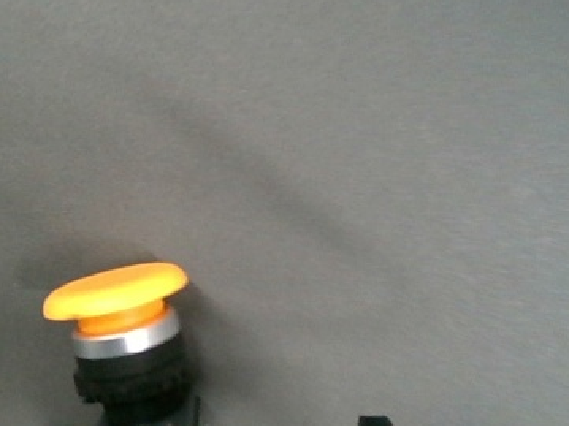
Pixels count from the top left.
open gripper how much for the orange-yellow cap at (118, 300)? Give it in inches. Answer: Roughly 0.7 in.
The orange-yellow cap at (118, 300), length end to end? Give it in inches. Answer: Somewhere around 1.5 in.
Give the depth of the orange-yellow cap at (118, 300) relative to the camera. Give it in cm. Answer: About 15.5 cm from the camera.
